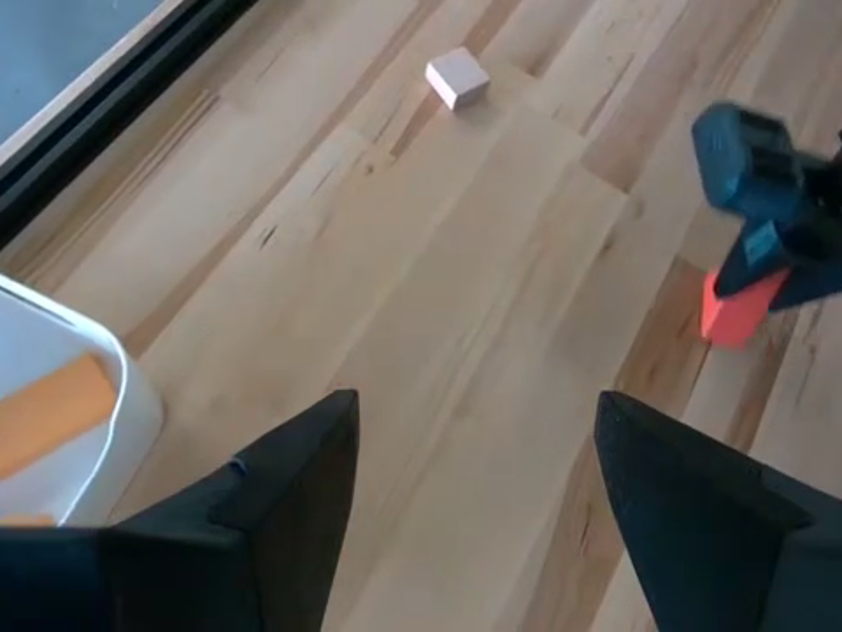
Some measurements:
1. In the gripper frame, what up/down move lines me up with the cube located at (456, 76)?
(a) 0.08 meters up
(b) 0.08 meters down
a
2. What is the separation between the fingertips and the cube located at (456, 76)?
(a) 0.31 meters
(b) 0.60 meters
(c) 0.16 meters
a
